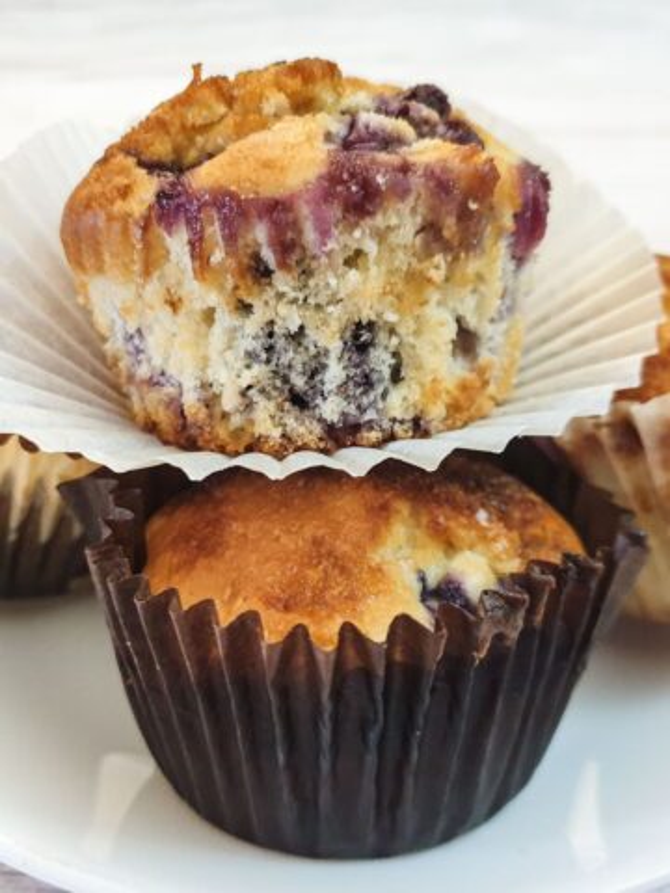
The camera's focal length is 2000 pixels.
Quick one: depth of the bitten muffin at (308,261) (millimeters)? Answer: Approx. 262 millimeters
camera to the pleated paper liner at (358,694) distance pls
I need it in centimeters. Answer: Approx. 26.1 centimeters
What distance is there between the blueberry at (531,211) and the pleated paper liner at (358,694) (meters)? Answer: Approx. 0.072 meters
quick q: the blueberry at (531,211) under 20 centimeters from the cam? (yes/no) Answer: No
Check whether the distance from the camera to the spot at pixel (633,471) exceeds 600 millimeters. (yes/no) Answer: No
